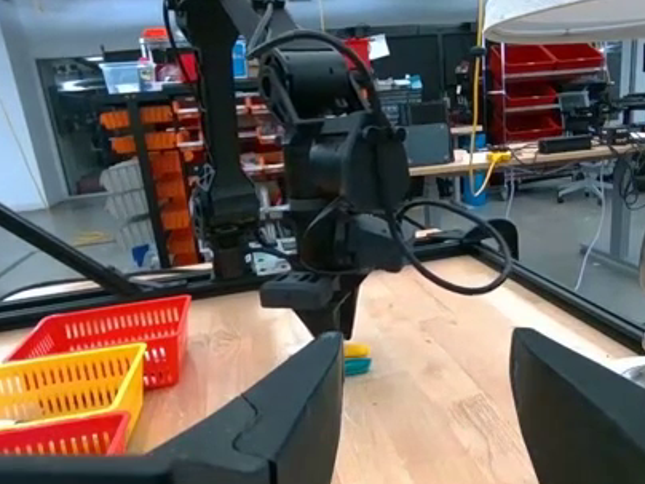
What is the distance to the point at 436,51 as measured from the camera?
4.74 meters

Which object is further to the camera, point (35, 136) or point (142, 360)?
point (35, 136)

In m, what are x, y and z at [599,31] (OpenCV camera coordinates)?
(0.159, -0.121, 0.284)

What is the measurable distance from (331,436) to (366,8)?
5346mm

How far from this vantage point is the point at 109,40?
17.259 ft

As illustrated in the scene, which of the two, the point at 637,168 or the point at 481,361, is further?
the point at 637,168

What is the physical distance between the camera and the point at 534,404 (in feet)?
0.29

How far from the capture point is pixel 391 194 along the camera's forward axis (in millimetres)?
404

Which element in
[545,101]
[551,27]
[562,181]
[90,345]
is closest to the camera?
[551,27]

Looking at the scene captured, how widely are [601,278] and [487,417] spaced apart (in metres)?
2.65

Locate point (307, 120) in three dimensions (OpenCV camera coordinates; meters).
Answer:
(-0.011, -0.099, 0.429)

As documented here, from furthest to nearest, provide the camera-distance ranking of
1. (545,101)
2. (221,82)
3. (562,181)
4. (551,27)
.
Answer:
(562,181)
(545,101)
(221,82)
(551,27)

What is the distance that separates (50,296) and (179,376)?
36.6cm

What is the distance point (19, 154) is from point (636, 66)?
606.1cm

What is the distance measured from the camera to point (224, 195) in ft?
2.29

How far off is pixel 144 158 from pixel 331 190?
244.0 centimetres

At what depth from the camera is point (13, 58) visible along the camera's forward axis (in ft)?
16.78

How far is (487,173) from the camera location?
2.33 metres

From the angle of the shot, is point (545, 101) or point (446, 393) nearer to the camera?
point (446, 393)

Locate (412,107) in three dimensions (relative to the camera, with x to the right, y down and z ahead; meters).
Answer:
(0.415, -0.608, 2.339)

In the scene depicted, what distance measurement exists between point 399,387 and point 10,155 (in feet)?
18.71

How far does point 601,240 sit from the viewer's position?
10.347 ft

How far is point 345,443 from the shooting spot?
1.236 feet
